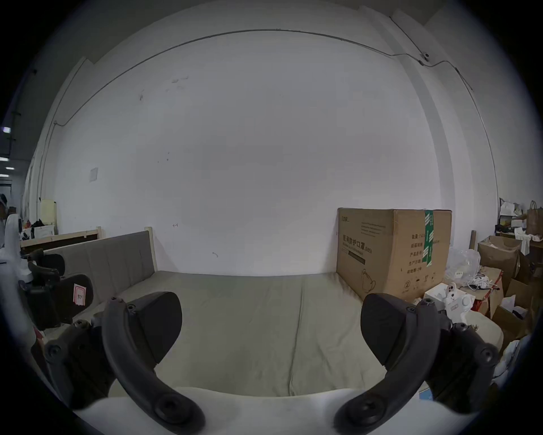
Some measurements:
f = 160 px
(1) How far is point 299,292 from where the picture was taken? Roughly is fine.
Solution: 0.87 meters.
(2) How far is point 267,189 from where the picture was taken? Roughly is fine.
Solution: 1.11 meters.
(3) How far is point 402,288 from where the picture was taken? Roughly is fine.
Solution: 0.54 meters.
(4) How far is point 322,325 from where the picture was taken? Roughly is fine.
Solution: 0.56 meters.
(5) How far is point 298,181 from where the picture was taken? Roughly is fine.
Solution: 1.11 meters.
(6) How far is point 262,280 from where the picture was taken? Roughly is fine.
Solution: 1.06 meters.
